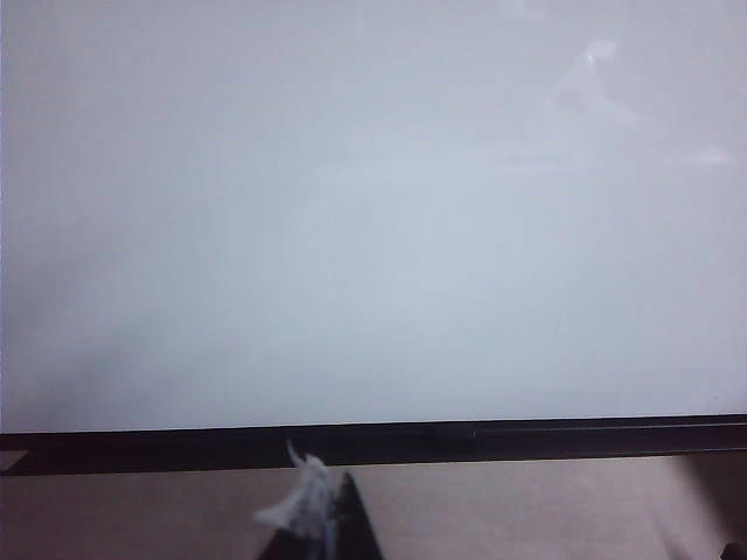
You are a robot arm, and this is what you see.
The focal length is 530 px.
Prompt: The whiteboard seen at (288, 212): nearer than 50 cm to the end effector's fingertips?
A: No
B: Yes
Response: B

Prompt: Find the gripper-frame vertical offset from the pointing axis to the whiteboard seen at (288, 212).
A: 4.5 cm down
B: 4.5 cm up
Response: A

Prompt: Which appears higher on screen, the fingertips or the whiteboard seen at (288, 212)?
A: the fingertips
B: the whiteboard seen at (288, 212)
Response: B

